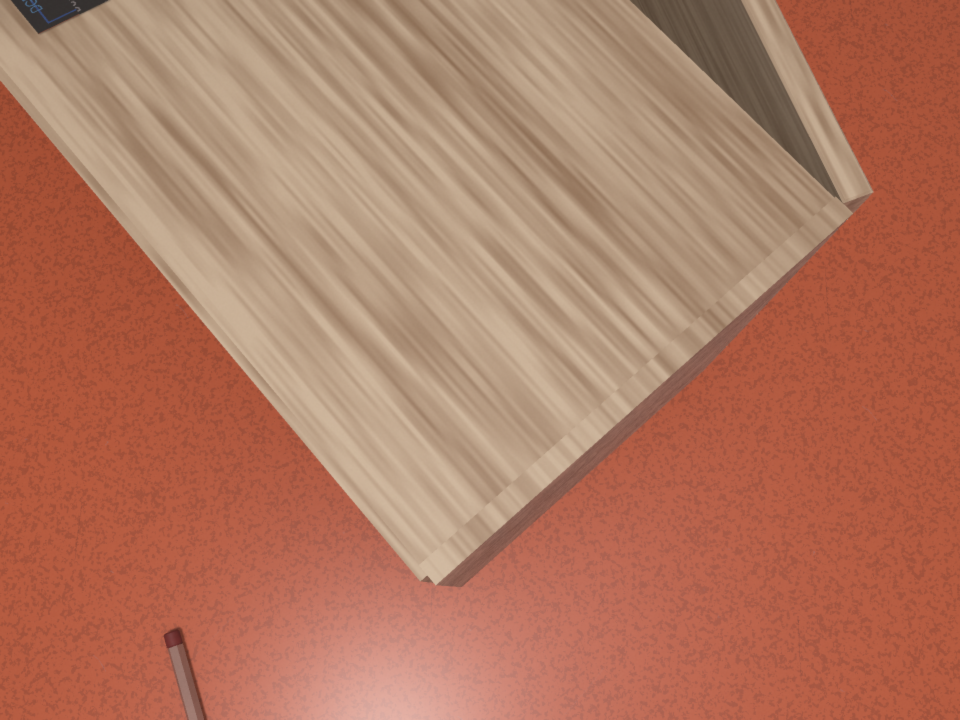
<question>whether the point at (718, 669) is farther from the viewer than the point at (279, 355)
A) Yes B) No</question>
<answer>A) Yes</answer>
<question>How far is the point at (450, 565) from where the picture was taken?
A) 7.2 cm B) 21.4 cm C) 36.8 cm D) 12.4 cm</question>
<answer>C) 36.8 cm</answer>
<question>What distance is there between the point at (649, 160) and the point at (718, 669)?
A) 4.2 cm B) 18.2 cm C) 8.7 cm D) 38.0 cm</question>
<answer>D) 38.0 cm</answer>
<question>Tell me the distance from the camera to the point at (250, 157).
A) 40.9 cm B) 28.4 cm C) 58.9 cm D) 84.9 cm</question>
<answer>A) 40.9 cm</answer>
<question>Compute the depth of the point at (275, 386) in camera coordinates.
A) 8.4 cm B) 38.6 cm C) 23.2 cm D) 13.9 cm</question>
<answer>B) 38.6 cm</answer>
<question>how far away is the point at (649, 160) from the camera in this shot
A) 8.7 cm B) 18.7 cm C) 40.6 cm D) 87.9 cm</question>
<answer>C) 40.6 cm</answer>
